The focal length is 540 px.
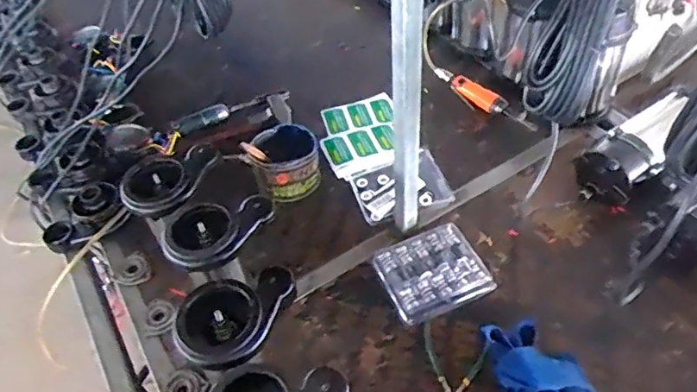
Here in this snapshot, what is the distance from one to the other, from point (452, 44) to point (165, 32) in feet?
2.359

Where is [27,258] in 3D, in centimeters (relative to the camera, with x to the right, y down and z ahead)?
(-117.4, 22.8, 192.8)

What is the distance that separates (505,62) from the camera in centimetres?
121.6

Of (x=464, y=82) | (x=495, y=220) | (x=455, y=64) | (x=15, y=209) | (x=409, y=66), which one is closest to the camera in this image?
(x=409, y=66)

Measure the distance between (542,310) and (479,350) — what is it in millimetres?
141

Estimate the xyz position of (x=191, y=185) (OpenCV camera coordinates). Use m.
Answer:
(-0.254, -0.018, 0.858)

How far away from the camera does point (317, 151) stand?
102.6 centimetres

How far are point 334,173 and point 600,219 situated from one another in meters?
0.505

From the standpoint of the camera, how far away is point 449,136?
3.766 feet

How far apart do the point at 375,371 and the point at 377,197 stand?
347mm

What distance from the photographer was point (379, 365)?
0.827 meters

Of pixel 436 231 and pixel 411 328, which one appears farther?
pixel 436 231

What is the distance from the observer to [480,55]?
132.1 centimetres

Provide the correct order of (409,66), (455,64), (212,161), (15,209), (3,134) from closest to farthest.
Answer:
(409,66)
(212,161)
(455,64)
(15,209)
(3,134)

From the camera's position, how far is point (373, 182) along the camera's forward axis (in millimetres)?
1071

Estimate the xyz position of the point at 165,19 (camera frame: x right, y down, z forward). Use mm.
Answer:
(-340, -327, 981)

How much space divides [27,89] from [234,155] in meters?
0.667

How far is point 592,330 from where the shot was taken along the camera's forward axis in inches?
33.18

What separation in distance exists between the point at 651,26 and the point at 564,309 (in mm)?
1018

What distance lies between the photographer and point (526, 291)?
0.896 metres

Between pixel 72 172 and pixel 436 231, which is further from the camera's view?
pixel 72 172

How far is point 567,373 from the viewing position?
29.84 inches

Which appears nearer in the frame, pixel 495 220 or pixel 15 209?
pixel 495 220
